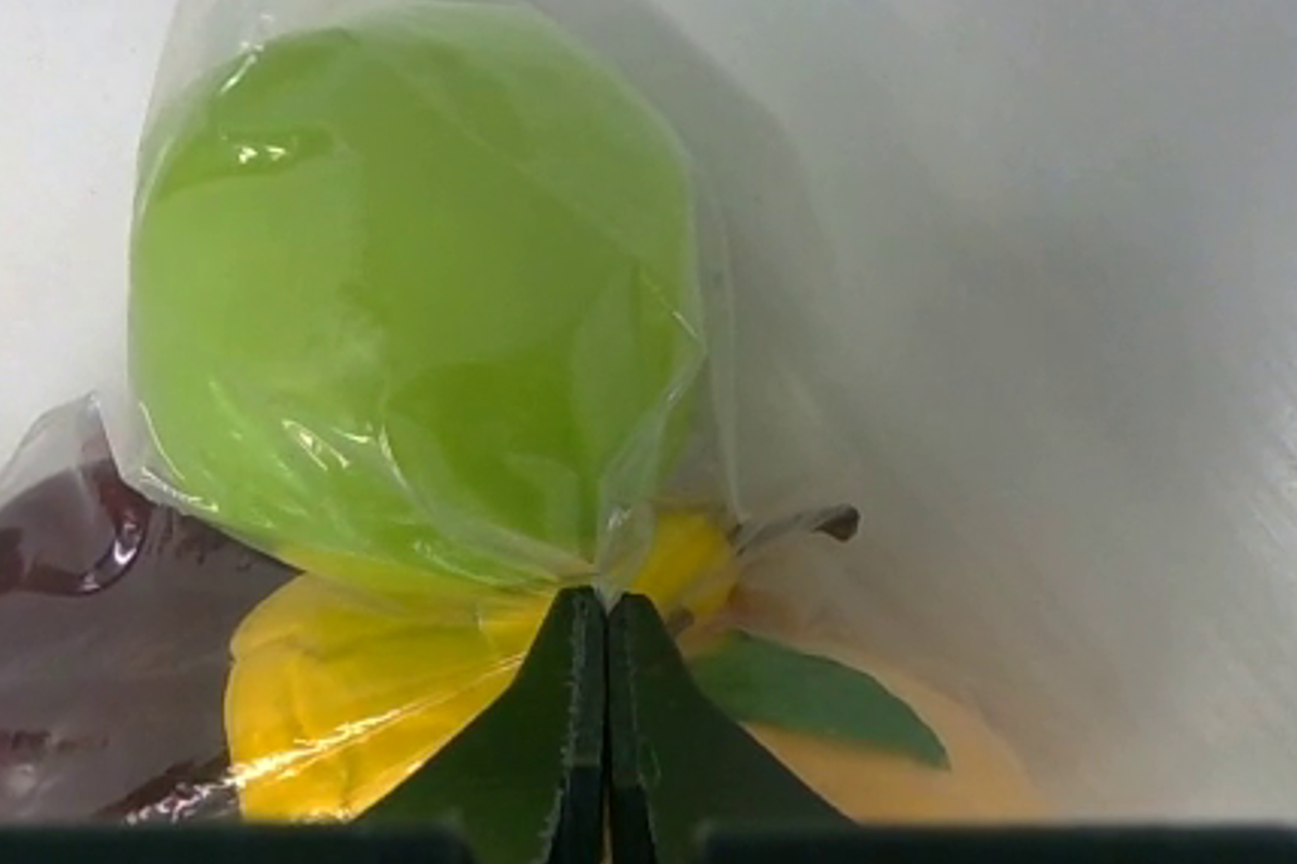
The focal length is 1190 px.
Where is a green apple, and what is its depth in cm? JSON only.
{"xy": [416, 310], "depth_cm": 14.0}
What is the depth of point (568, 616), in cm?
13.4
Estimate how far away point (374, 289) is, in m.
0.141
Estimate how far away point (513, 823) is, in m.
0.079
